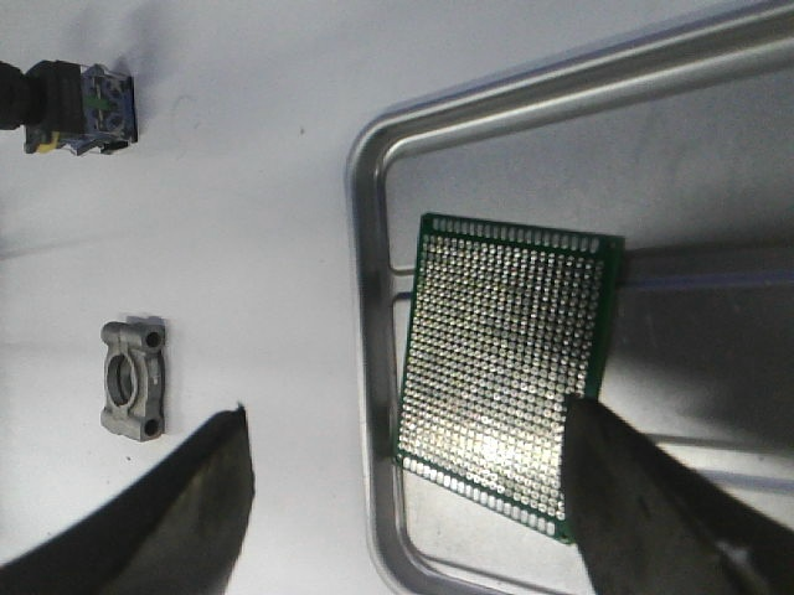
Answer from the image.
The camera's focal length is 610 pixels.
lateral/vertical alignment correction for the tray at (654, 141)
right by 5.8 cm, then up by 5.1 cm
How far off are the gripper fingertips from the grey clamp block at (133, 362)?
around 20.5 cm
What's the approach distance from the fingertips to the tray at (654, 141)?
around 4.9 cm
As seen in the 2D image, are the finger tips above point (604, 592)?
yes
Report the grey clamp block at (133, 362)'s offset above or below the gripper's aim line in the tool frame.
down by 6.2 cm
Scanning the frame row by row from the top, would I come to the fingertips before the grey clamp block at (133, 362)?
no
